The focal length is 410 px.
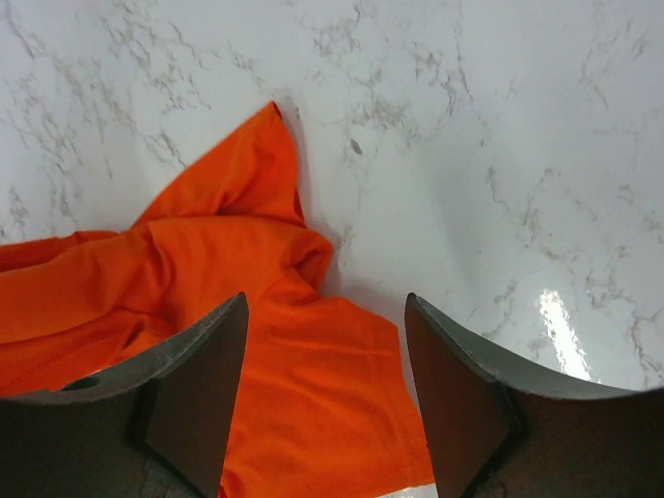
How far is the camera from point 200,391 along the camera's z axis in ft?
0.316

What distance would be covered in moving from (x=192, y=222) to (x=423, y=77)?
0.197 metres

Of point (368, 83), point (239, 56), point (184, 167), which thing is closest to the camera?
point (368, 83)

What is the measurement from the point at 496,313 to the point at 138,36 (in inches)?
15.22

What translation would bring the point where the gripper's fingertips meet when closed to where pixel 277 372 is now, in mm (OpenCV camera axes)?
(-32, 59, 115)

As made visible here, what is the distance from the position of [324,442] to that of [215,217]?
17.7 centimetres

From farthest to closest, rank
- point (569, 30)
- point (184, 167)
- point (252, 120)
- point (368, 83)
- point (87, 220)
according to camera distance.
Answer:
point (87, 220) > point (184, 167) > point (252, 120) > point (368, 83) > point (569, 30)

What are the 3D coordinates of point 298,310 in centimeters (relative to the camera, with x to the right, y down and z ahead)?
(-2.1, 3.9, 26.1)

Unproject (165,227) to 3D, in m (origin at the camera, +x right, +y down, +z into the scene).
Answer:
(-0.130, -0.018, 0.320)

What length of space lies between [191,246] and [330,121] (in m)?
0.140

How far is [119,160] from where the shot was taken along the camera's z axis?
1.244 feet

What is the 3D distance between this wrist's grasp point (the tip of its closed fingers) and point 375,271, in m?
0.131

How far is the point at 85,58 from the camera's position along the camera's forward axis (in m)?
0.402

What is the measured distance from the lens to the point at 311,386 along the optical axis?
256 millimetres

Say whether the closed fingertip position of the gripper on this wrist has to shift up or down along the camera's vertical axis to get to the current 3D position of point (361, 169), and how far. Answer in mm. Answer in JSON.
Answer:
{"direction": "up", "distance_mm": 76}

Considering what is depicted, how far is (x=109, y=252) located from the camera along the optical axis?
30.6cm

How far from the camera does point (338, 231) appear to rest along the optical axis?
0.942 feet

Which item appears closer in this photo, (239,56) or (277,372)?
(277,372)

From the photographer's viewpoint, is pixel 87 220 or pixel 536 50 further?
pixel 87 220

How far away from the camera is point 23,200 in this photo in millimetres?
439

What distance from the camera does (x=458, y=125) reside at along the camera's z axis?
25.5cm

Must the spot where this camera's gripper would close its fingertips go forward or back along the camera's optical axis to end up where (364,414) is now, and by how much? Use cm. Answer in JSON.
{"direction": "forward", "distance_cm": 9.9}

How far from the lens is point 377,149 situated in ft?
0.909

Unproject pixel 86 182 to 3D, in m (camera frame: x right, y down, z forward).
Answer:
(-0.241, -0.067, 0.398)

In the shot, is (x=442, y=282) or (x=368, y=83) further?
(x=368, y=83)

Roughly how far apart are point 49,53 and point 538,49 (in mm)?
469

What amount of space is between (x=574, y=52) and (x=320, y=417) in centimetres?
26.5
